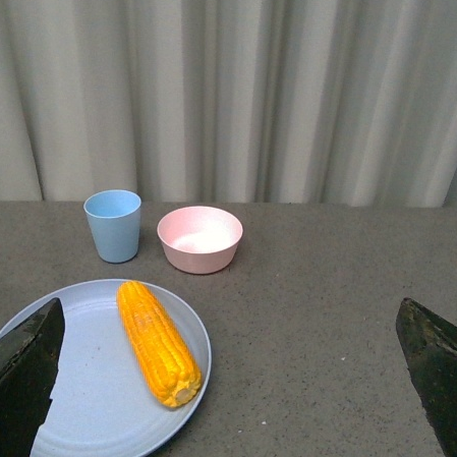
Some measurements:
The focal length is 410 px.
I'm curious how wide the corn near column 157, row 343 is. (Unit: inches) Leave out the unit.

1.9

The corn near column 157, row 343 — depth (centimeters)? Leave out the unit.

38.4

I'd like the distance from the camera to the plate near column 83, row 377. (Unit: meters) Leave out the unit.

0.406

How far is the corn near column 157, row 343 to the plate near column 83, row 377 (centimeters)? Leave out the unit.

8.9

